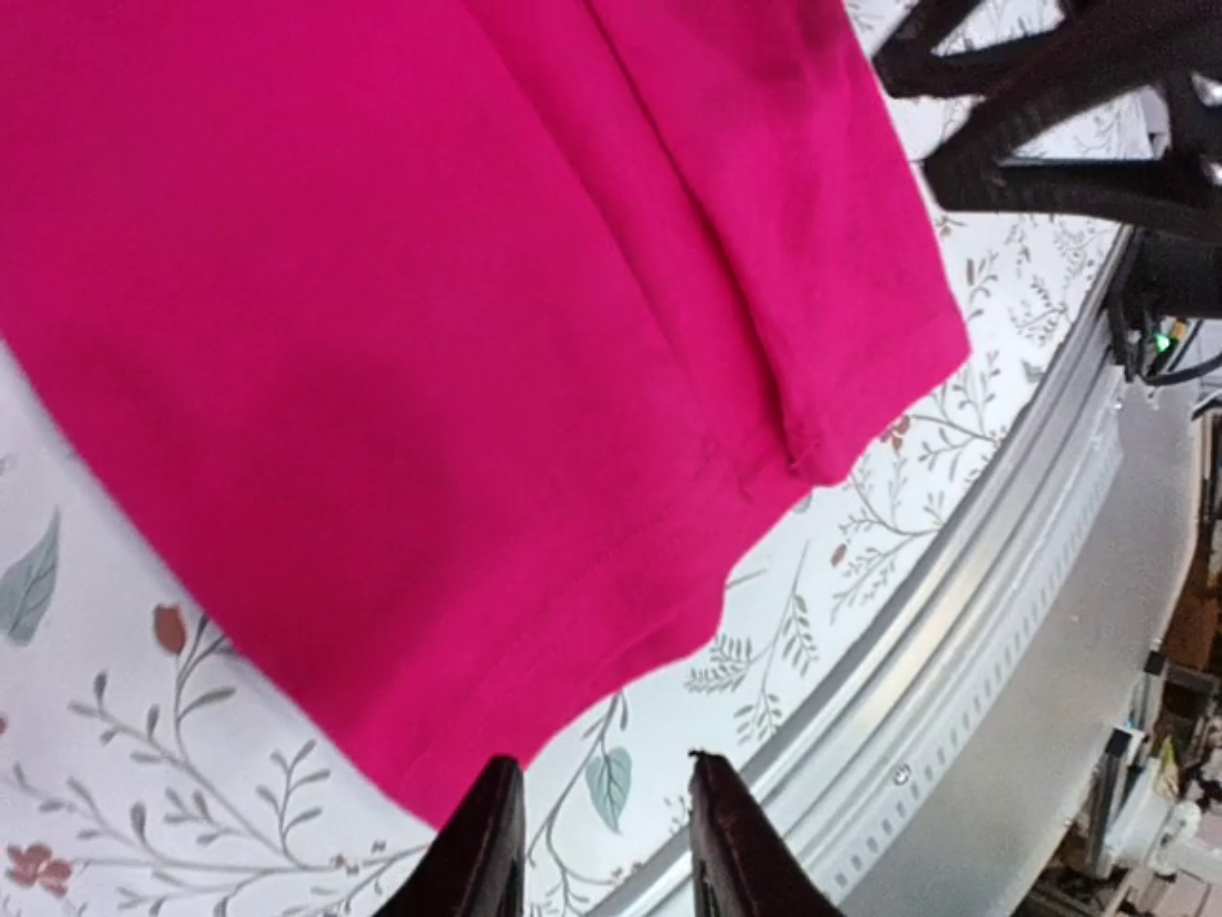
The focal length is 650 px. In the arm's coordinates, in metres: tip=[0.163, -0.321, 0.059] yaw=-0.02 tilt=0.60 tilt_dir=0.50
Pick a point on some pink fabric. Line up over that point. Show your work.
Pink fabric: pixel (447, 319)
Going straight down, the gripper lands at: (489, 653)
Gap right in the picture ~ -0.004 m
Gap up in the picture ~ 0.072 m
Picture right, in the arm's axes = (cos(yaw), sin(yaw)) = (cos(-0.02), sin(-0.02)) = (1.000, -0.020)
Picture up, in the arm's axes = (-sin(yaw), cos(yaw)) = (0.020, 1.000)
Move = gap right * picture right + gap up * picture up = -0.004 * (1.000, -0.020) + 0.072 * (0.020, 1.000) = (-0.003, 0.072) m
Goal = tip + move = (0.163, -0.321) + (-0.003, 0.072) = (0.160, -0.249) m
Length of the move = sqrt((-0.003)**2 + 0.072**2) = 0.072 m
Lined up before moving (within 0.02 m)? 0.072 >= 0.02, so no
